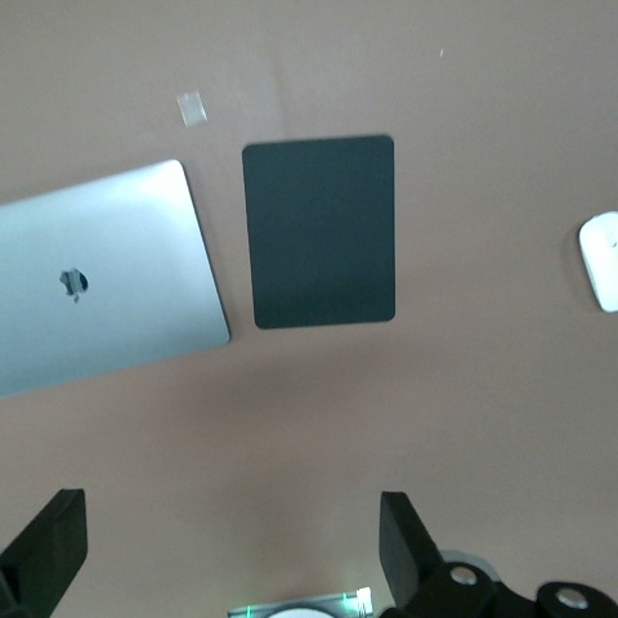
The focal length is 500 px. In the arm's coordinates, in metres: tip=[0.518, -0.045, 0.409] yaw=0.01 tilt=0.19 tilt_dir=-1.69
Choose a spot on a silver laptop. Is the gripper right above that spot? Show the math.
Silver laptop: at (85, 280)
Where the gripper would land: (264, 269)
Offset right in the picture ≈ -0.200 m
Offset up in the picture ≈ -0.006 m
Picture right, in the arm's axes = (cos(yaw), sin(yaw)) = (cos(0.01), sin(0.01)) = (1.000, 0.010)
Picture up, in the arm's axes = (-sin(yaw), cos(yaw)) = (-0.010, 1.000)
Move = offset right × picture right + offset up × picture up = -0.200 × (1.000, 0.010) + (-0.006) × (-0.010, 1.000) = (-0.200, -0.008) m
New position = tip + move = (0.518, -0.045) + (-0.200, -0.008) = (0.318, -0.053) m
Distance to move = √((-0.200)² + (-0.008)²) = 0.200 m
Lined up (within 0.02 m)? 0.200 ≥ 0.02, so no
